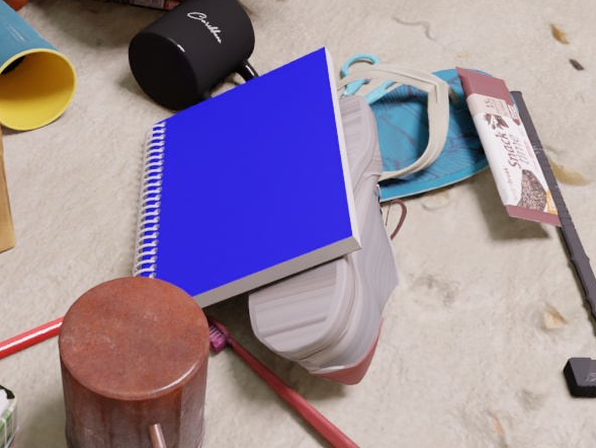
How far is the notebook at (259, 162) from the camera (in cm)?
68.9
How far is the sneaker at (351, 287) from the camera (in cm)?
67.4
